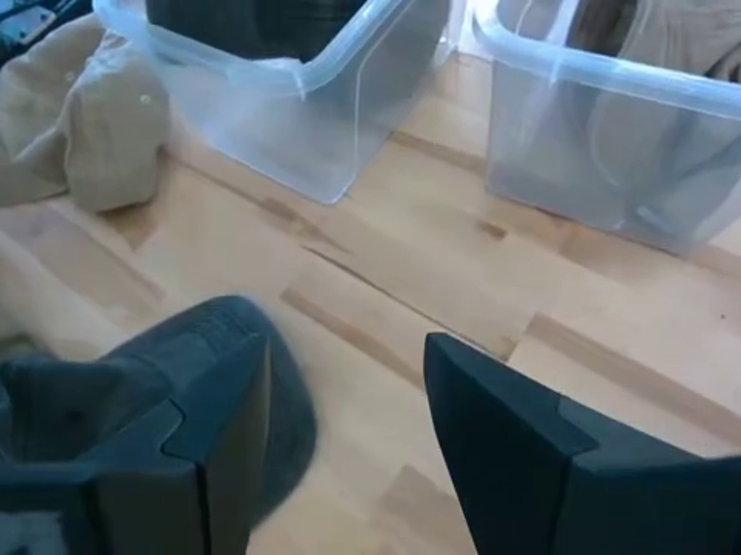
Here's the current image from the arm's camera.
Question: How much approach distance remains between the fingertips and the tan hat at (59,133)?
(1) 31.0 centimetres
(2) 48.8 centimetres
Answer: (1)

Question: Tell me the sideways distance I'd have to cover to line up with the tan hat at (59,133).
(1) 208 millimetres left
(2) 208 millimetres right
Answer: (1)

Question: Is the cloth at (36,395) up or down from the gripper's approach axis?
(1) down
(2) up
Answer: (1)

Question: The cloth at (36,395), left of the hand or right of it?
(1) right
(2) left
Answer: (2)

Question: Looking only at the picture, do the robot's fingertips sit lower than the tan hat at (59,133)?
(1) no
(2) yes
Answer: (2)

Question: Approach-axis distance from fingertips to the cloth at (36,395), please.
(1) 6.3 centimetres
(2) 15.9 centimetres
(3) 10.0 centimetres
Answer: (2)

